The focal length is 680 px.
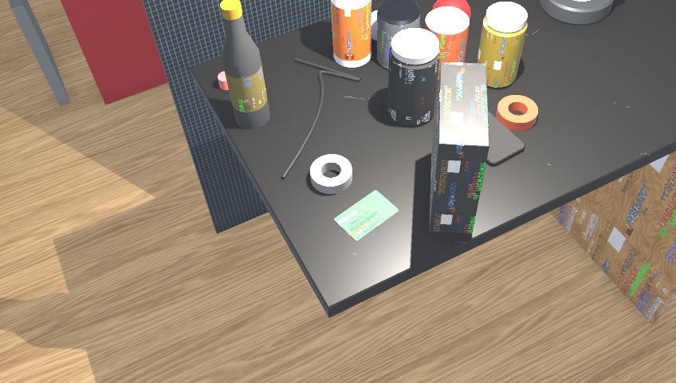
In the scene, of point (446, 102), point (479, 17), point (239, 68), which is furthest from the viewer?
point (479, 17)

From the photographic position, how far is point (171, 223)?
2154mm

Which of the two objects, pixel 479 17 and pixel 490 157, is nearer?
pixel 490 157

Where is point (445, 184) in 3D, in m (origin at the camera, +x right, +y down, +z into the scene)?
(0.145, -0.009, 0.912)

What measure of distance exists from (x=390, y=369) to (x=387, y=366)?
0.036ft

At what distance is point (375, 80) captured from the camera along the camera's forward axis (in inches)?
47.59

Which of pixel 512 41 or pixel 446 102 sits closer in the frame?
pixel 446 102

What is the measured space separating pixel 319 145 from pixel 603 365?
1139 millimetres

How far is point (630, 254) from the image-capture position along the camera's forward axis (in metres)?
1.830

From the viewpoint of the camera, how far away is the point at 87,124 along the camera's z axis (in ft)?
8.024

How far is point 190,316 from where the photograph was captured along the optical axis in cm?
194.2

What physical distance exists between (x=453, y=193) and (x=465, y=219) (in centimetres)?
6.1

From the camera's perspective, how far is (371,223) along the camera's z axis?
39.91 inches

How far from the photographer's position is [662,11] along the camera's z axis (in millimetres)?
1296

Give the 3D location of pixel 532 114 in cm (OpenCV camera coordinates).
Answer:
(32.2, -12.7, 111.4)

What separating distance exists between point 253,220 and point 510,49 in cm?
121.7

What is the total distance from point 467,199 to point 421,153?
185mm

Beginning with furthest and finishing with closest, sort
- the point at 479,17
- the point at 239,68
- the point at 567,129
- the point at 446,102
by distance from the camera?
the point at 479,17, the point at 567,129, the point at 239,68, the point at 446,102

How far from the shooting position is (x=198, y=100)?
170.6cm

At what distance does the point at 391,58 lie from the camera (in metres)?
1.049

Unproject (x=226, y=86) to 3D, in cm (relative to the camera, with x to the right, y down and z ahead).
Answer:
(-19.8, -18.7, 120.4)

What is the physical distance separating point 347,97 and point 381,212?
25.8 centimetres

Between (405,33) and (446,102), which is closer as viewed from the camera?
(446,102)
